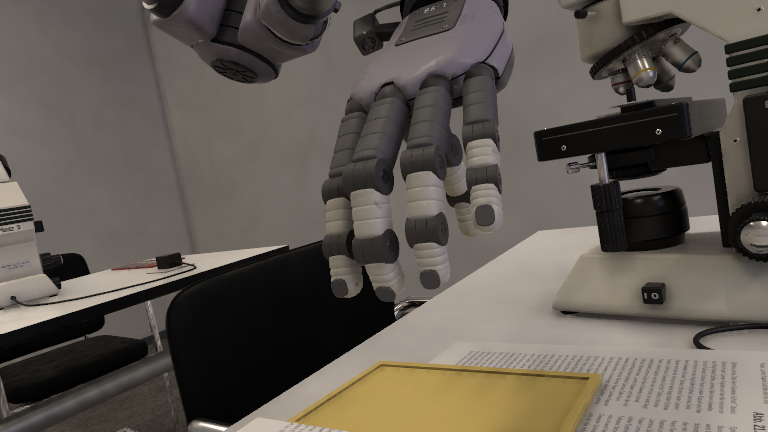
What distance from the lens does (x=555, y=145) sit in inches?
18.16

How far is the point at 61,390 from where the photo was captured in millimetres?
1682

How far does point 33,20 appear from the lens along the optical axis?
3.371 metres

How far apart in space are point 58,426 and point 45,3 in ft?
8.595

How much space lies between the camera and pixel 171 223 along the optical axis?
13.214 feet

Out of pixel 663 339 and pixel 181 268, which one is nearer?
pixel 663 339

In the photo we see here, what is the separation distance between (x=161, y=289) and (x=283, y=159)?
2.473 meters

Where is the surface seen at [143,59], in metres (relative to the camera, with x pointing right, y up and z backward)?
(-1.793, 1.167, -3.977)

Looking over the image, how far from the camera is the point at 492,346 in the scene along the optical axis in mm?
401

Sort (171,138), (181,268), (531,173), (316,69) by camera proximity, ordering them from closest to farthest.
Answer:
(181,268), (531,173), (316,69), (171,138)

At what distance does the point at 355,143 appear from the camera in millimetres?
249

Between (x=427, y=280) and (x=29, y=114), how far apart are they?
3.847m

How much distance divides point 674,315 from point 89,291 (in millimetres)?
1173

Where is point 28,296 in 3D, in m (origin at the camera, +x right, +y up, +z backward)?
(-0.784, -0.178, -1.176)

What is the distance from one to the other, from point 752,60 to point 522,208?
91.83 inches

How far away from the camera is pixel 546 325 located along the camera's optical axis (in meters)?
0.494

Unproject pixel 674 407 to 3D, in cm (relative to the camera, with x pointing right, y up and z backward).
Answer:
(14.4, -9.5, -26.5)

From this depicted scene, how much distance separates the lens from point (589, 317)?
0.494 m

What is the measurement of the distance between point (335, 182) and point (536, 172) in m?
2.497

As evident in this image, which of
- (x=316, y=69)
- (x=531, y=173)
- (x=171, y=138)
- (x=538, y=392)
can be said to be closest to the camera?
(x=538, y=392)

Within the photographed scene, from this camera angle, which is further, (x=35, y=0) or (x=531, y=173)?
(x=35, y=0)

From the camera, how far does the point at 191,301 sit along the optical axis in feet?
2.212

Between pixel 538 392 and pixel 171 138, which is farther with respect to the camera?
pixel 171 138
